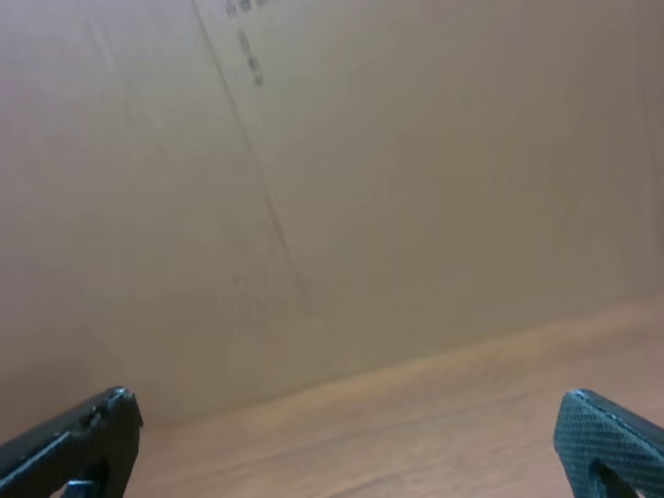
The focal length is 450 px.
Operator: Distance from camera to the point at (x=307, y=227): does it exceed 1000 mm?
Robot: no
Operator: Let me know whether the point at (x=64, y=57) is farther from the camera than 1000 mm.
Robot: no
Operator: At what distance from the camera does the point at (x=150, y=274) appear?
Robot: 777 mm
Operator: Using depth, how far is the point at (x=592, y=363) from the point at (x=64, y=57)?
Robot: 901 mm
Operator: What's the z-distance of the point at (x=663, y=121) from the camera?
Robot: 679 mm
Operator: What is the distance between the point at (x=307, y=227) and the point at (x=663, y=121), measured point to point?
Robot: 587 mm
